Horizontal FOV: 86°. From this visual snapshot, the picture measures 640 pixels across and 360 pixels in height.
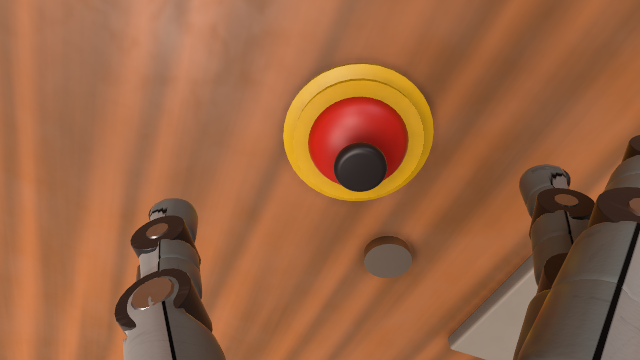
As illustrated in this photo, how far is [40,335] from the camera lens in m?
0.392

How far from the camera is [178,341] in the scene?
0.231 ft

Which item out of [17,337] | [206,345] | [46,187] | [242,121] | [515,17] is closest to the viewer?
[206,345]

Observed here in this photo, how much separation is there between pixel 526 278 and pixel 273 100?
0.253 meters

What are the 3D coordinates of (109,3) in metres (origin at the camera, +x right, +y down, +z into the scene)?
(-0.126, -0.106, 0.206)

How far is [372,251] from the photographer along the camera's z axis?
287 millimetres

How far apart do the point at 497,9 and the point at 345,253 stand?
0.209 metres

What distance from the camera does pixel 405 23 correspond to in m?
0.204

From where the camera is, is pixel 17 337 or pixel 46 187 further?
pixel 17 337

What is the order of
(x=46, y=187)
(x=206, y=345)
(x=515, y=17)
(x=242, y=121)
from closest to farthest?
1. (x=206, y=345)
2. (x=515, y=17)
3. (x=242, y=121)
4. (x=46, y=187)

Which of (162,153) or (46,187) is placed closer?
(162,153)

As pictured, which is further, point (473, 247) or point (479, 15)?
point (473, 247)

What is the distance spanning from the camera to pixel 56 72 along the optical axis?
9.06 inches

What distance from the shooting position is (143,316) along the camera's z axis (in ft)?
0.253

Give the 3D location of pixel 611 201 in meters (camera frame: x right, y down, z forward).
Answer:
(0.052, 0.004, 0.062)

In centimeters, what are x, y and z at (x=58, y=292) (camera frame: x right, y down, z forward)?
(-26.6, 11.4, 35.0)

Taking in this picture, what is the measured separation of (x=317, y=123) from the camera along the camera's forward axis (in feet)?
0.734

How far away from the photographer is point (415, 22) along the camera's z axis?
204mm

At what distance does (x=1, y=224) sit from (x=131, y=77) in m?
0.204

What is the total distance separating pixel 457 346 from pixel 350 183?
0.795 ft

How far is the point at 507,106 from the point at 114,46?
257mm

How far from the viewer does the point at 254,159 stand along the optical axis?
258 mm

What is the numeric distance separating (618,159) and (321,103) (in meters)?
0.214
